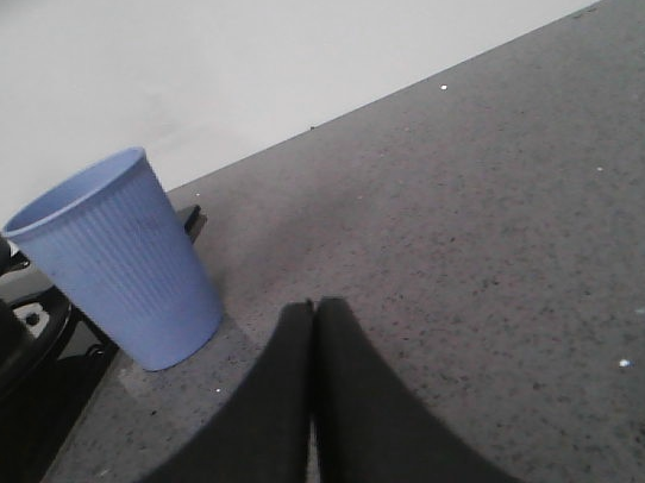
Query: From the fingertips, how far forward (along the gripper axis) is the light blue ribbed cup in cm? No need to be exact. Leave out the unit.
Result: 16
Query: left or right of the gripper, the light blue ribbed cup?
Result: left
